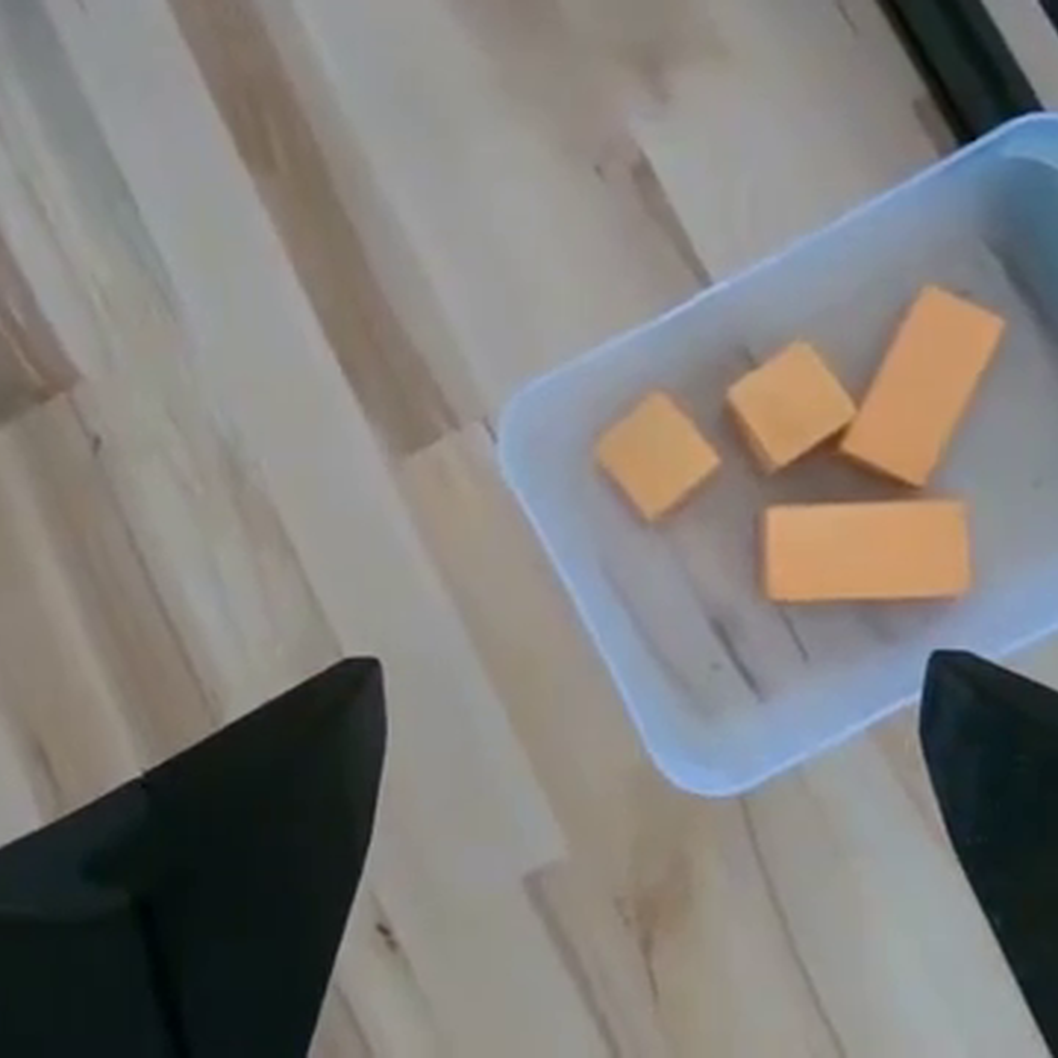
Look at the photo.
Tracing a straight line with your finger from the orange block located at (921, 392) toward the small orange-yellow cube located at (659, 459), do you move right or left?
Left
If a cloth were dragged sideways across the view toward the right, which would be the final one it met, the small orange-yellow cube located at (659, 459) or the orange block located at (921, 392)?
The orange block
